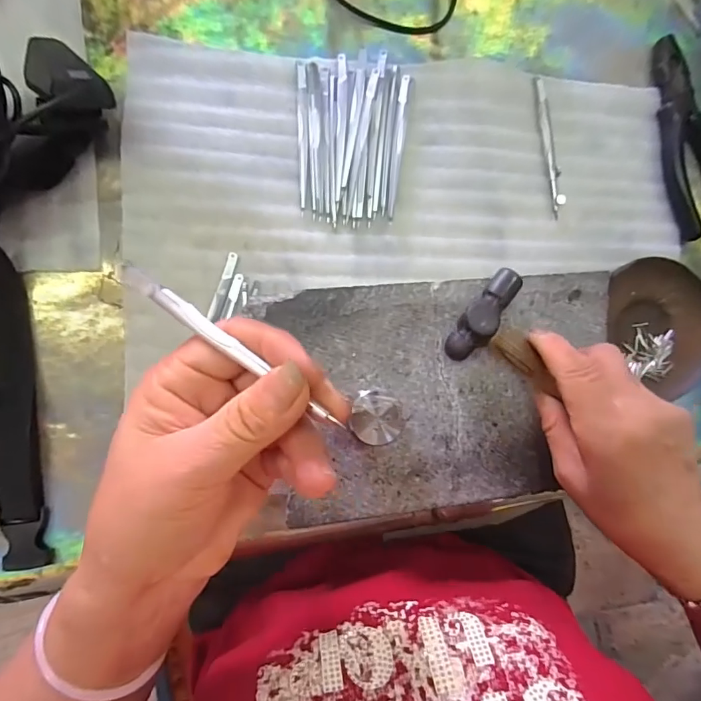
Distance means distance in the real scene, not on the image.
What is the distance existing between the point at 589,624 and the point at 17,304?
3.848ft

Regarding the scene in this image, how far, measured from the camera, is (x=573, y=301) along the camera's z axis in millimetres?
316

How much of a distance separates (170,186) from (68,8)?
132mm

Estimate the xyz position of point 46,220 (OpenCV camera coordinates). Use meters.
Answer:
(-0.207, -0.088, 0.324)

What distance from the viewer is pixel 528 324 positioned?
0.310 m

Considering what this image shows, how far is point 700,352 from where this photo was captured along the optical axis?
0.378 metres

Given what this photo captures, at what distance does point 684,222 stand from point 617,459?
0.265 m

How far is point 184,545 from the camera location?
0.175 meters

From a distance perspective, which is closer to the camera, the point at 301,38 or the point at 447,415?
the point at 447,415

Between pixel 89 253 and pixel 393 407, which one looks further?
pixel 89 253

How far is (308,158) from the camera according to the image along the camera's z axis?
347 millimetres

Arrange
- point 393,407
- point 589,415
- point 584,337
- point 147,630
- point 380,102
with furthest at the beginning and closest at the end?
point 380,102 → point 584,337 → point 393,407 → point 589,415 → point 147,630

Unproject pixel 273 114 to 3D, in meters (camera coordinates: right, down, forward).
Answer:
(-0.055, -0.170, 0.347)

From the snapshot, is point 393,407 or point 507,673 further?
point 393,407

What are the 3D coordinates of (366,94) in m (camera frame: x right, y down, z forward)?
(0.012, -0.184, 0.348)

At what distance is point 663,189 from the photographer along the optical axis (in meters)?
0.391

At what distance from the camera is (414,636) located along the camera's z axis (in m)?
0.235

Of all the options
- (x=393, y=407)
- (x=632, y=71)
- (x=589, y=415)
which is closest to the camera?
(x=589, y=415)

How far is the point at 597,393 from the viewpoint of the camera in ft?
0.798

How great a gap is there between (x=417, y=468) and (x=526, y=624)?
0.107m

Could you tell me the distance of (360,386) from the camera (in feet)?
0.961

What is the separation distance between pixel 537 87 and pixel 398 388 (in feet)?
0.883

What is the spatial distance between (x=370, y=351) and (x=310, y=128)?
175 mm
